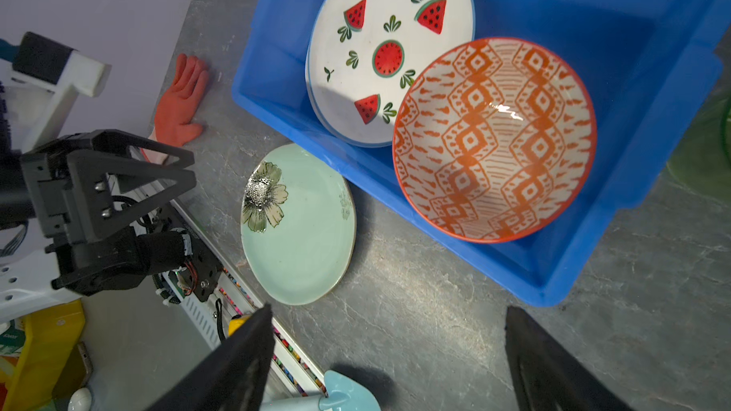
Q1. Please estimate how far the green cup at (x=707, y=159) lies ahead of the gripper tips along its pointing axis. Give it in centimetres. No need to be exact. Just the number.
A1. 13

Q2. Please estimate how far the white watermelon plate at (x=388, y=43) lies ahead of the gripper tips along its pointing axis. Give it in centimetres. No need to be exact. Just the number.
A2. 27

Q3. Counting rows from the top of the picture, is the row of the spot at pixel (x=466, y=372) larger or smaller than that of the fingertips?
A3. Larger

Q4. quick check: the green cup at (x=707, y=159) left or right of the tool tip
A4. right

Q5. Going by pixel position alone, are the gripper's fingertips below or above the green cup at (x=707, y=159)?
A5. Below

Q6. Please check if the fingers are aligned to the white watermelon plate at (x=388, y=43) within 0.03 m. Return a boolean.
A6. False

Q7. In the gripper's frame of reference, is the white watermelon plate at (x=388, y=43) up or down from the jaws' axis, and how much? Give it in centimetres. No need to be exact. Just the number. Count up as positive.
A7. 7

